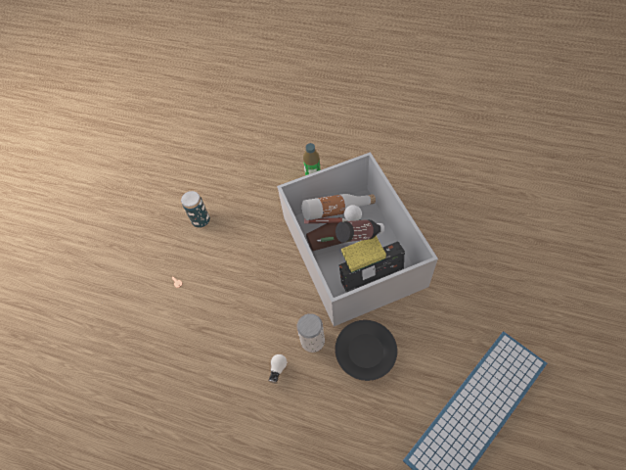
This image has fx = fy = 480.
Distance (point (350, 267), the sponge at pixel (363, 254))	0.05 m.
depth reading for the bulb at pixel (277, 367)	1.25 m.
the keyboard at pixel (477, 408) depth estimate	1.19 m.
